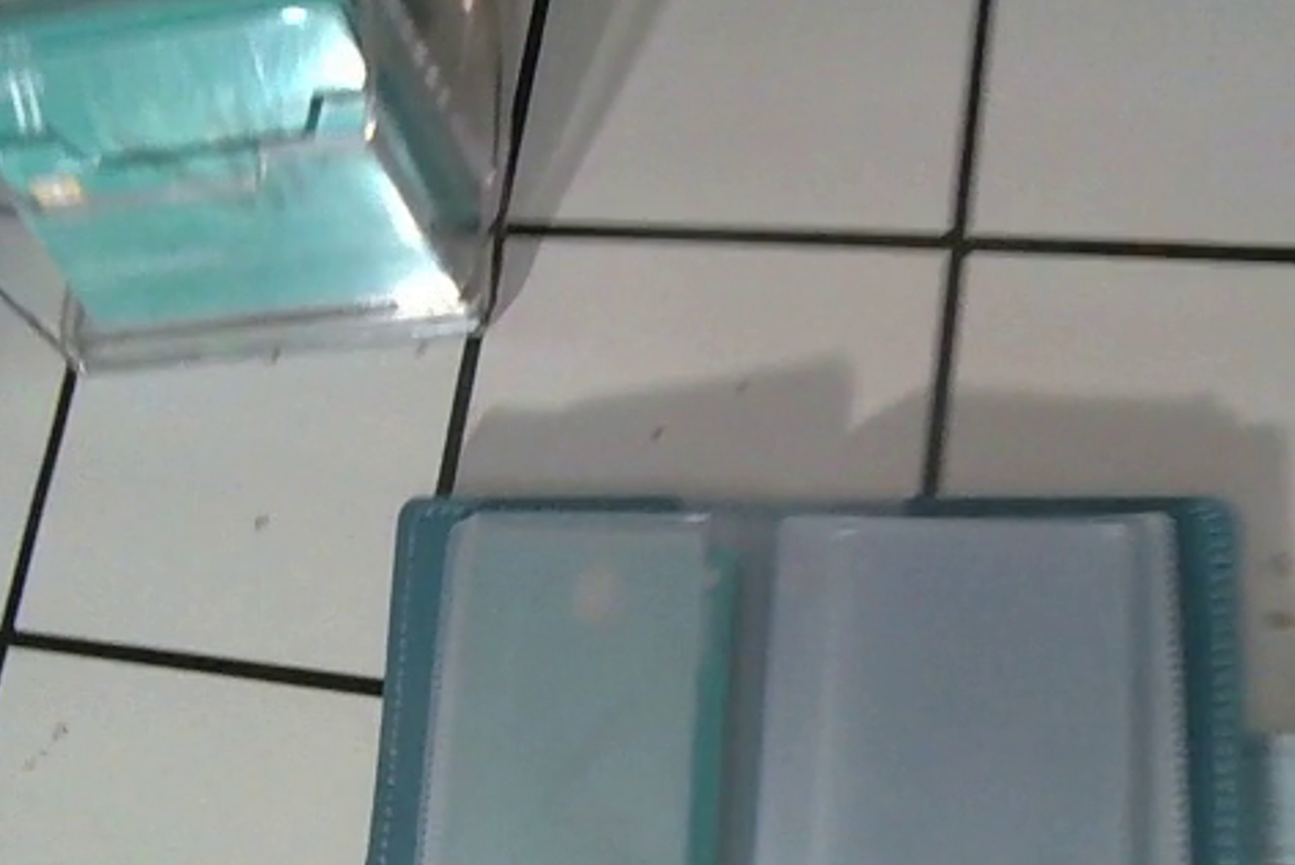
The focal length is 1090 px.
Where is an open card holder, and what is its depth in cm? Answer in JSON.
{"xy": [816, 781], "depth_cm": 19.0}
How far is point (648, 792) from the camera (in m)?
0.194
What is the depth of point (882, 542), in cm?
19.7
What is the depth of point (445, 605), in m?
0.210
